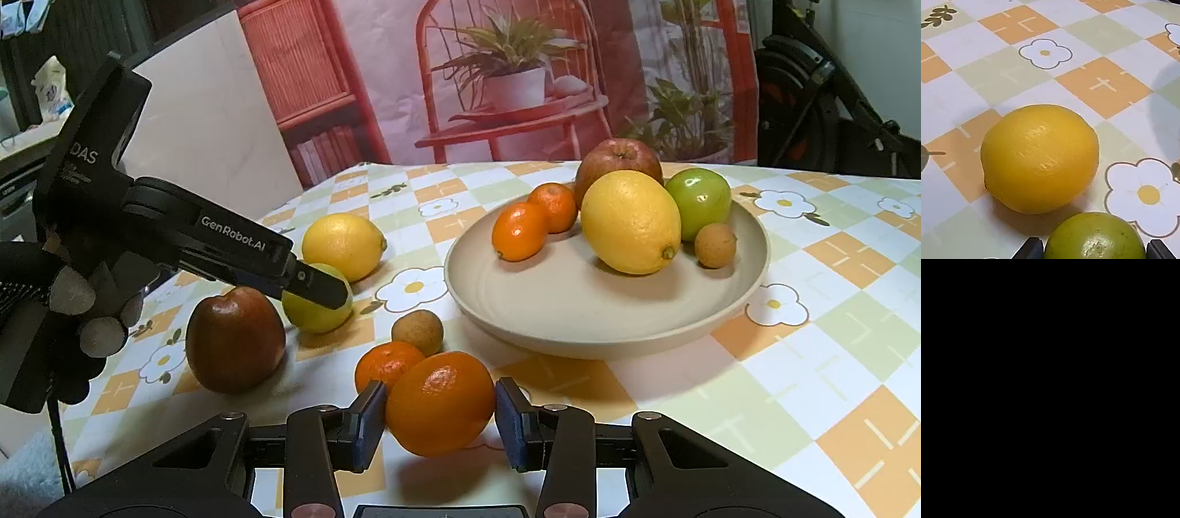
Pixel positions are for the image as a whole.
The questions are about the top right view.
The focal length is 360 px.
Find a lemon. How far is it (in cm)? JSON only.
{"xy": [1040, 158], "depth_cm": 16.2}
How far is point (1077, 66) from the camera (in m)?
0.279
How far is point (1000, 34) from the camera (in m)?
0.291
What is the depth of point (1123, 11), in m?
0.350
